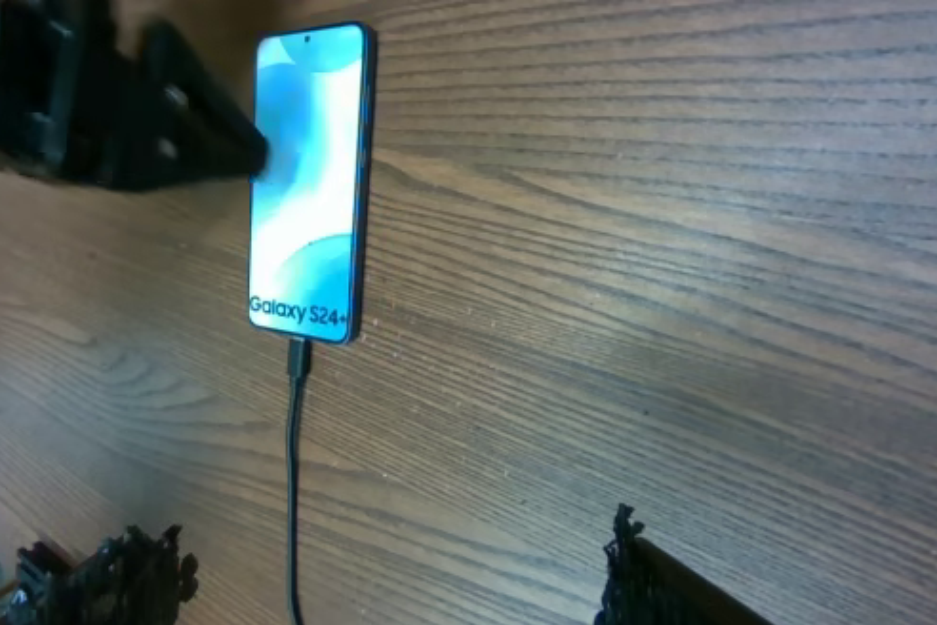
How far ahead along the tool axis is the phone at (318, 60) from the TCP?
0.266 m or so.

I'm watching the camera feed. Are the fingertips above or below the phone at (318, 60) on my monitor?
The fingertips appear below the phone at (318, 60) in the picture.

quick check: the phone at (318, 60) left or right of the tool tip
Left for the phone at (318, 60).

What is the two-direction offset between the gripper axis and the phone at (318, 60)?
Go 0.041 m left and 0.070 m up.

